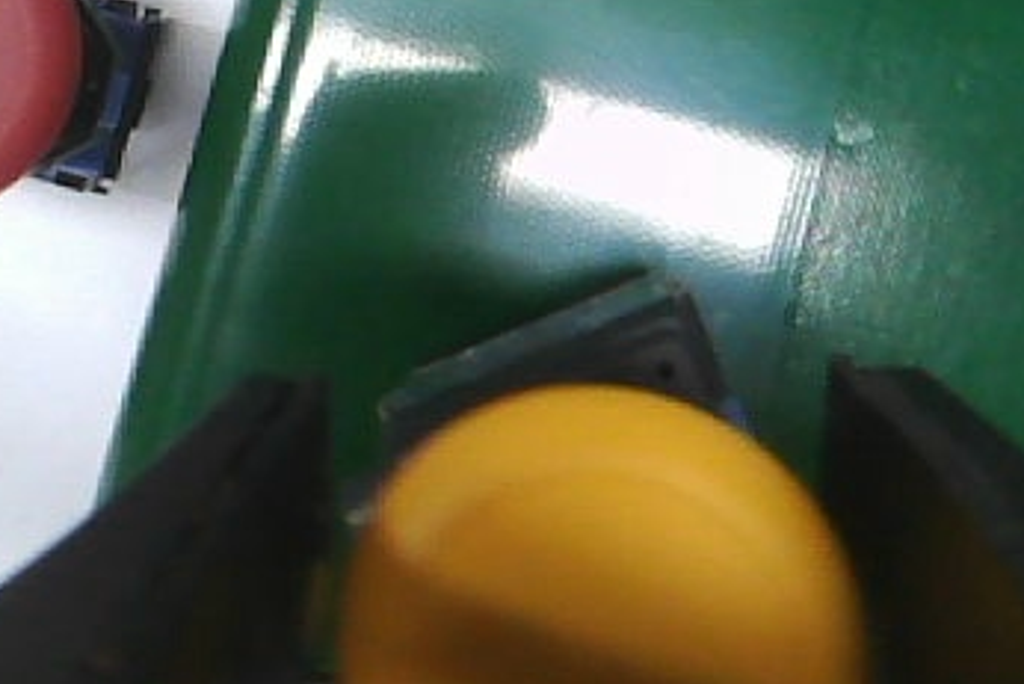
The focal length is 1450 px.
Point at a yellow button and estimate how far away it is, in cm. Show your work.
Position in the image: (602, 611)
Edges: (345, 626), (865, 660)
Size in pixels = √((865 − 345)² + (660 − 626)²) = 521 px
Actual size ≈ 3.7 cm
Distance = focal length × actual size / size in pixels = 1450 × 3.7 / 521 = 10.3 cm
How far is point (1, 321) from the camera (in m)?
0.239
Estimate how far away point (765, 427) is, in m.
0.181
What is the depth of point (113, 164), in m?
0.225
